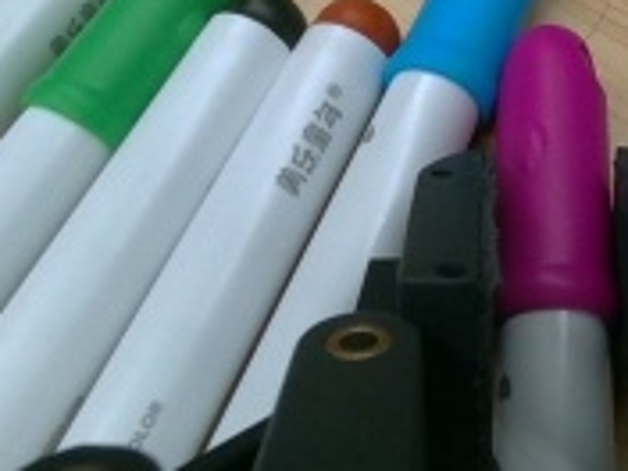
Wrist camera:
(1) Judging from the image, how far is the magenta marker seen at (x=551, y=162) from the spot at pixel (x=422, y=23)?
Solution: approx 33 mm
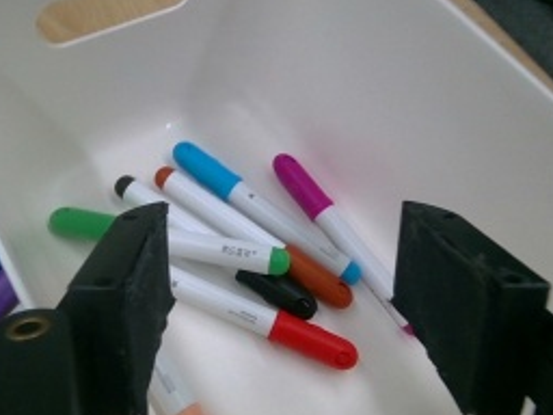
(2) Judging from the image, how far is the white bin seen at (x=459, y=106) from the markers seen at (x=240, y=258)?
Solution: approx 130 mm
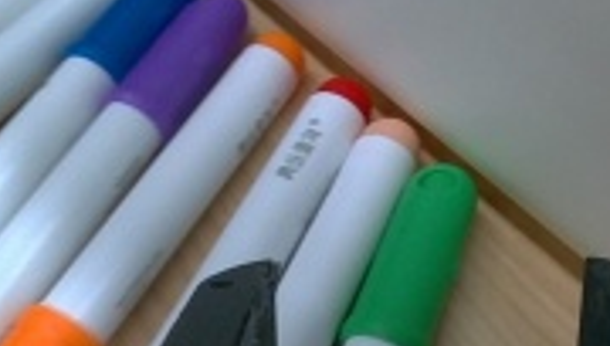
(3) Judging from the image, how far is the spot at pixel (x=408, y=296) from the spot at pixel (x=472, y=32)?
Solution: approx 52 mm
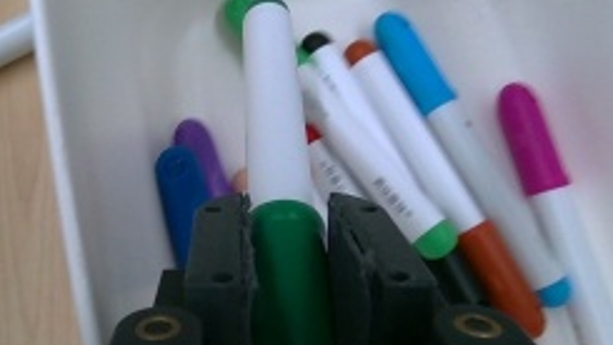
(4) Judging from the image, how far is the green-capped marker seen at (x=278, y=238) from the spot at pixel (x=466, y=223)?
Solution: approx 127 mm
